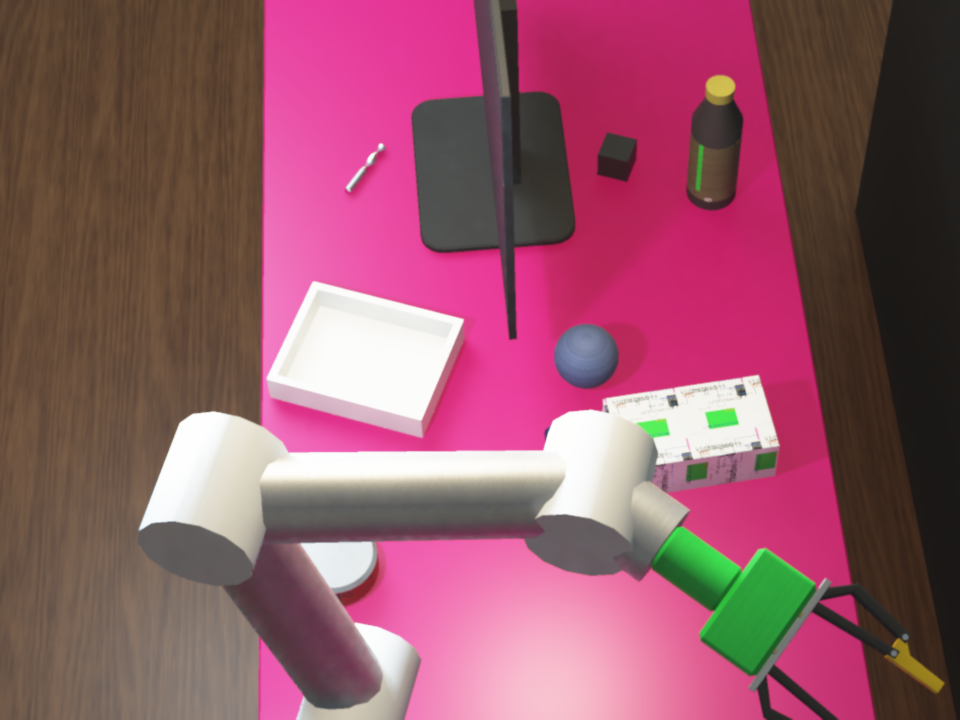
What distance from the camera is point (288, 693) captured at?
6.630ft

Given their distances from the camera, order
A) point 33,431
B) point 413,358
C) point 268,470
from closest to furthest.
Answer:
point 268,470 → point 413,358 → point 33,431

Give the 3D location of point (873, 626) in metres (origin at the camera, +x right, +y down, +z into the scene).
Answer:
(0.517, 0.350, 2.812)

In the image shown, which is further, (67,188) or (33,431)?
(67,188)

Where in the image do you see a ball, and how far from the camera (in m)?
[586,356], 2.163 m

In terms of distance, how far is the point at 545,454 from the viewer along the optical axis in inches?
64.75

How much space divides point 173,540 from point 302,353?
70.9cm

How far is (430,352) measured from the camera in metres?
2.24

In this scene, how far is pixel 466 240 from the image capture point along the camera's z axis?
2.32 metres

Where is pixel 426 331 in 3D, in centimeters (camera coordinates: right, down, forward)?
(-5.6, -3.0, 225.5)

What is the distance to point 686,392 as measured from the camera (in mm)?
2139

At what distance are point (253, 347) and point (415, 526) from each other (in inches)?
60.42

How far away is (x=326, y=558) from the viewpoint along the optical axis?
206.5 centimetres

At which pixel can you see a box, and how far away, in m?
(705, 432), 2.110 m

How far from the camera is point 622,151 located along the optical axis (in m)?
2.35

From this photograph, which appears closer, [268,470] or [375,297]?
[268,470]

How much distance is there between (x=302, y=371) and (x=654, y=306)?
379 millimetres

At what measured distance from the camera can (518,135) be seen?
229.8cm

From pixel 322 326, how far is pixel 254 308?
2.938 feet
